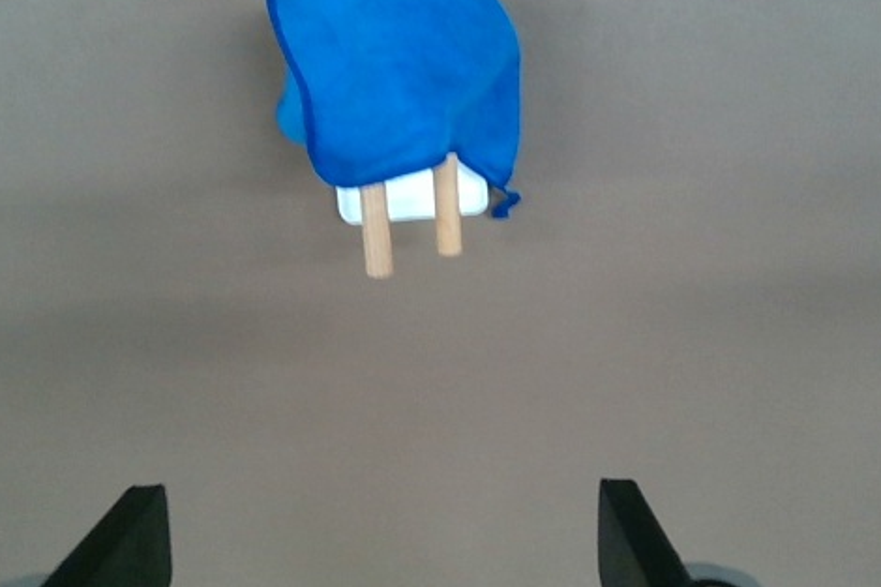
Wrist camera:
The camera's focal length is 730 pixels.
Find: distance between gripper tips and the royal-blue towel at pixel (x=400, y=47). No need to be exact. 23 cm
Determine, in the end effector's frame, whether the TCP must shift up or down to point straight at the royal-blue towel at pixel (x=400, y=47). up
